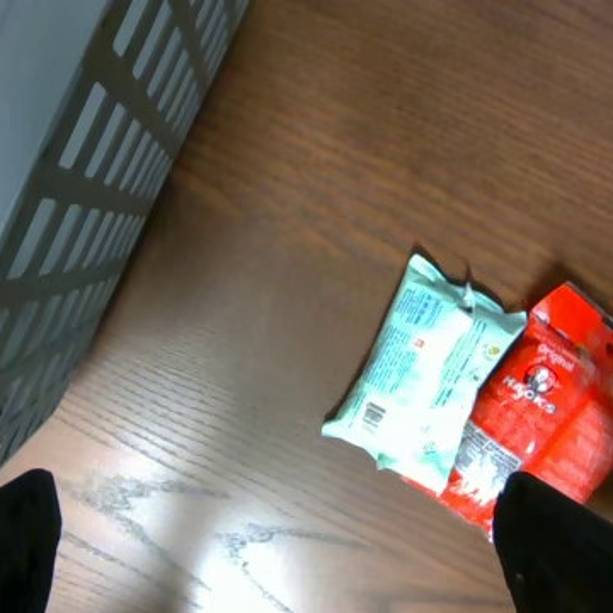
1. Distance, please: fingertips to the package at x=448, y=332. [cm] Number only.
27.3
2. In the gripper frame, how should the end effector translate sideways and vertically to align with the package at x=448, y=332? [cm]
right by 10.9, then down by 9.4
